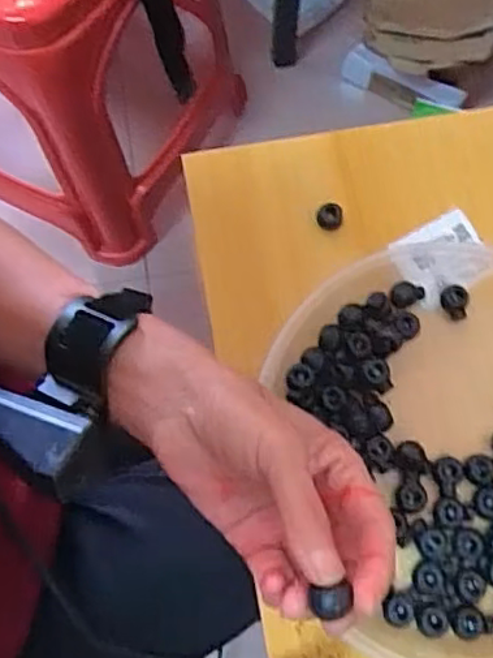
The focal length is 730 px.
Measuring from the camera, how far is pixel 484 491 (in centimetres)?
42.3

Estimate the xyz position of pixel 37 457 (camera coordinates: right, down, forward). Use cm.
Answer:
(-8.9, 5.4, 32.3)

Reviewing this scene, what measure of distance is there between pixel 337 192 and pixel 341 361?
0.112 meters

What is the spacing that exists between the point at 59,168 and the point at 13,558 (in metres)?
0.445

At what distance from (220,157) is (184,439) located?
20.6 cm

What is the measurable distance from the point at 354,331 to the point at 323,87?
68.9cm

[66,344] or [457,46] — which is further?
[457,46]

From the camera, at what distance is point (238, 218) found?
46.2 cm

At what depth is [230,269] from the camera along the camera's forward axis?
1.527 ft

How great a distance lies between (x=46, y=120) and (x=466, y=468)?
486 mm

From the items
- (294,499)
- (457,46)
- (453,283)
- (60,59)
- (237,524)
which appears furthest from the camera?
(457,46)

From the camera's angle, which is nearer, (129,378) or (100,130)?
(129,378)

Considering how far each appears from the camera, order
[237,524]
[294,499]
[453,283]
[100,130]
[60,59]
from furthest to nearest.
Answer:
[100,130] > [60,59] > [453,283] > [237,524] > [294,499]

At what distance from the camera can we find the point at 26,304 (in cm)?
35.8

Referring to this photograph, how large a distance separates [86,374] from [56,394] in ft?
0.053

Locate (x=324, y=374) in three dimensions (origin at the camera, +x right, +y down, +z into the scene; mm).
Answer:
(46, 25, 425)

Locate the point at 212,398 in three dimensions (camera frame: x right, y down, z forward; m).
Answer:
(-0.014, 0.030, 0.327)

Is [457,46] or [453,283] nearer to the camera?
[453,283]

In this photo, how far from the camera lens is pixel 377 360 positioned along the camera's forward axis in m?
0.430

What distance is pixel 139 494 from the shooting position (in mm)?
473

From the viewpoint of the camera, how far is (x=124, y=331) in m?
0.347

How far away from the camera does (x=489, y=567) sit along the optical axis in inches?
16.29

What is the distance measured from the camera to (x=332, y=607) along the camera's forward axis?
0.944 ft
